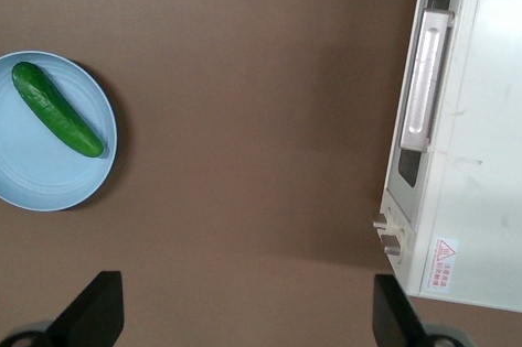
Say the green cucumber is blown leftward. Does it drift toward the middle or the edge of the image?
The edge.
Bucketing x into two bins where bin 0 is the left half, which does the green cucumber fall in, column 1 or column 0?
Column 0.
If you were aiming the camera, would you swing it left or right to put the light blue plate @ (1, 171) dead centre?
Left.
